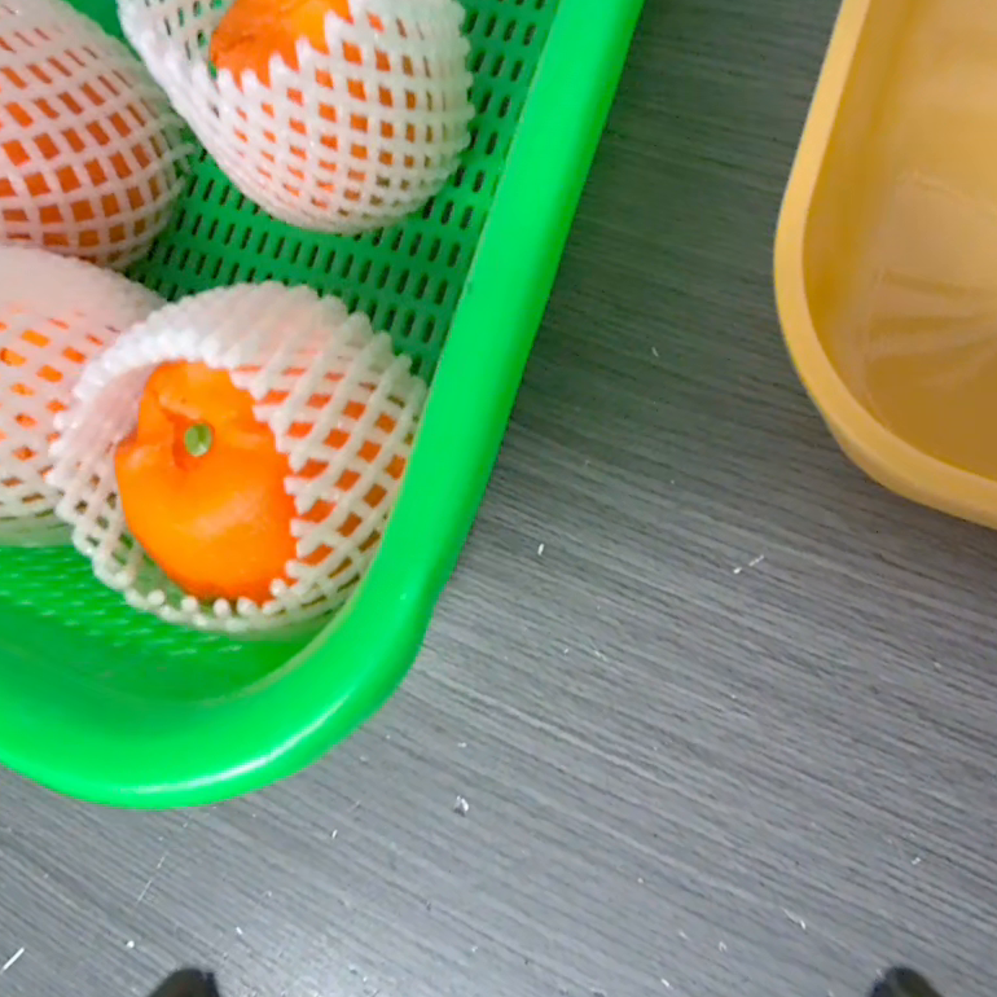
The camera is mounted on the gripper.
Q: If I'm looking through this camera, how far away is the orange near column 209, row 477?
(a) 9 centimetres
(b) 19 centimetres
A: b
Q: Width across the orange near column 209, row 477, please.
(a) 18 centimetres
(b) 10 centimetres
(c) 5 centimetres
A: c
